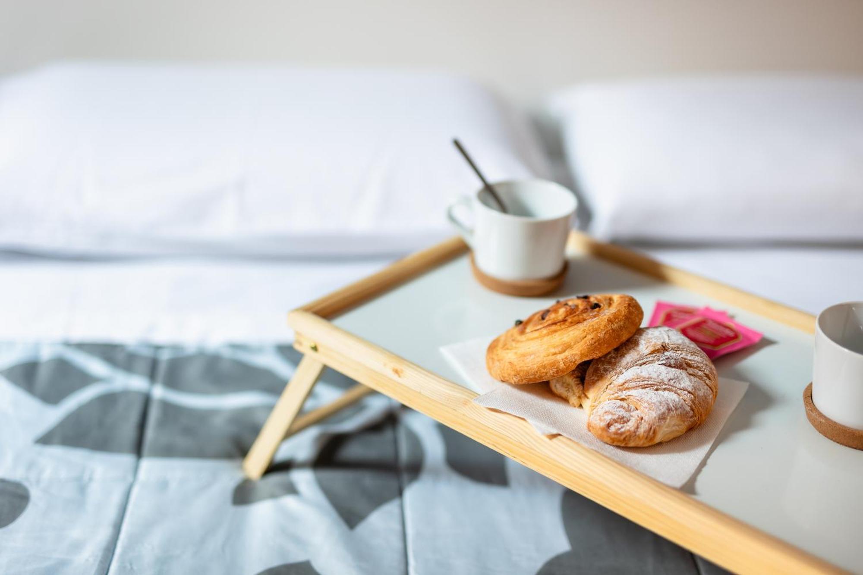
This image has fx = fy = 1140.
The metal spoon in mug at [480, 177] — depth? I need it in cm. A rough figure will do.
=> Depth: 98 cm.
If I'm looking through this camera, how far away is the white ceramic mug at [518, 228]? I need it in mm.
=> Somewhere near 948 mm.
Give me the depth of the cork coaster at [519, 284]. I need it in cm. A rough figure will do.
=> 97 cm or so.
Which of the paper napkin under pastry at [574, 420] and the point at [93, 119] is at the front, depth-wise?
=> The paper napkin under pastry at [574, 420], by the look of it.
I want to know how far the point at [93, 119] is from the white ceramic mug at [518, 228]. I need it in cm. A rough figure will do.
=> About 52 cm, straight-line.
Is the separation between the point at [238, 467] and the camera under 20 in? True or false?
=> false
